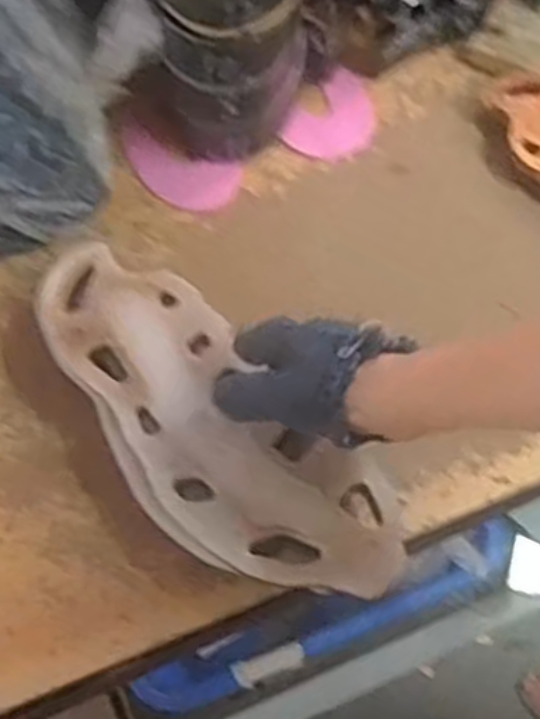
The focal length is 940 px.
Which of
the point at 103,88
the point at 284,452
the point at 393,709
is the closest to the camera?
the point at 284,452

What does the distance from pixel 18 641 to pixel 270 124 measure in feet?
1.354

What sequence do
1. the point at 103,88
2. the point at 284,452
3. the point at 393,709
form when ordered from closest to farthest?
the point at 284,452, the point at 103,88, the point at 393,709

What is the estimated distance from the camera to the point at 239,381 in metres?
0.539

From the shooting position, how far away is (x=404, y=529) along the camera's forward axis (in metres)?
0.604

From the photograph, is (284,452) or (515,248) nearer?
(284,452)

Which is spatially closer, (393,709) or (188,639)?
(188,639)

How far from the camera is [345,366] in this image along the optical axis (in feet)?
1.622

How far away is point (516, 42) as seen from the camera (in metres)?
0.771

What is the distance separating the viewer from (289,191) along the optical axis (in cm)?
73.5

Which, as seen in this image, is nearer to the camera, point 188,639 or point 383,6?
point 188,639

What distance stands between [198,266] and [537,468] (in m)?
0.288

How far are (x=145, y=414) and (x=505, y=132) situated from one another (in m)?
0.342

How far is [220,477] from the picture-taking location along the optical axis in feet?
1.922

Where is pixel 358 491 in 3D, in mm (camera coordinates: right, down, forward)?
(56, 83, 583)

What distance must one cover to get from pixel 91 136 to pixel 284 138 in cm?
14.5

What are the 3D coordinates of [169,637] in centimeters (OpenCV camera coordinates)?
(-6.4, 17.7, 58.2)

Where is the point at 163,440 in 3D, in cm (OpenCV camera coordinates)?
(-6.7, 5.3, 60.0)

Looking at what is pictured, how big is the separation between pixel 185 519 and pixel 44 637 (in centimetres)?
12.2

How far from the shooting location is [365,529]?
56.4 centimetres

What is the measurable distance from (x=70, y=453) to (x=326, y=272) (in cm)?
22.7

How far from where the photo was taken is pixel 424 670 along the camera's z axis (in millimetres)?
1224

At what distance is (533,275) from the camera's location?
0.689 metres
